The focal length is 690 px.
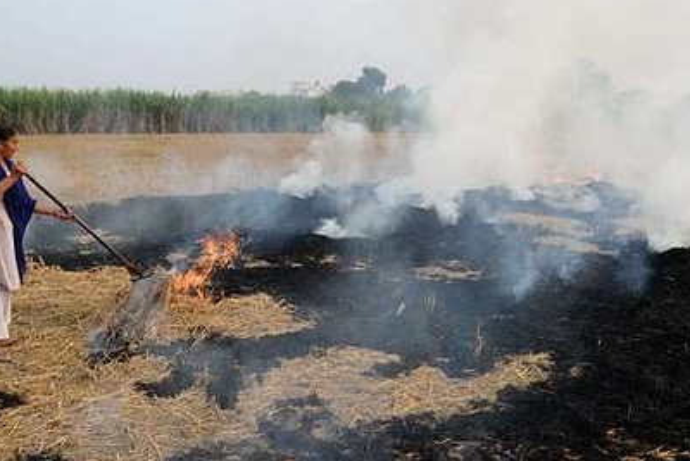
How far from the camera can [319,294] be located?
8.34 meters

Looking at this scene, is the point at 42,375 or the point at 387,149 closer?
the point at 42,375

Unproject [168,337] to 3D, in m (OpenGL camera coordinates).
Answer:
(-1.75, -1.06, -6.64)

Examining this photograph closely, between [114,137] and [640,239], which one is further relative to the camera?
[114,137]

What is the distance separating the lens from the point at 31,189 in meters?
15.5

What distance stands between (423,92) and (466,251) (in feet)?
39.0

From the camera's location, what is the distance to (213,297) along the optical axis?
313 inches

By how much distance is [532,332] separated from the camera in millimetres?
7226

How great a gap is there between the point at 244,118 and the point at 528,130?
18.7 metres

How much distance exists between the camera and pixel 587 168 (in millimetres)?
21333

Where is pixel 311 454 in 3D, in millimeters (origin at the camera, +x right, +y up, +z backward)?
(-235, -1562, -4682)

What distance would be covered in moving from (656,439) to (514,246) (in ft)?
20.9

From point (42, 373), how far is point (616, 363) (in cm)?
519

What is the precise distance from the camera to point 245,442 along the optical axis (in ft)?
15.8

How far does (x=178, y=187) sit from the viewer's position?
16.8m

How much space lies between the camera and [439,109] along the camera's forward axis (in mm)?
17534

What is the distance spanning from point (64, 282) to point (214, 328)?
269 centimetres

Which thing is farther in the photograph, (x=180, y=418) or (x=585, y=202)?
(x=585, y=202)

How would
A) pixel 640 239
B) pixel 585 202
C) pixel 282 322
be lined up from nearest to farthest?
1. pixel 282 322
2. pixel 640 239
3. pixel 585 202

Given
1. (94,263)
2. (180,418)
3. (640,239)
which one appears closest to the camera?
(180,418)

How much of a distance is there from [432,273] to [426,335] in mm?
2545

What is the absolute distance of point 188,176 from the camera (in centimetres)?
1826

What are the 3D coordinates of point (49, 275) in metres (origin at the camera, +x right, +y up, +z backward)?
(-3.88, -0.58, -8.73)
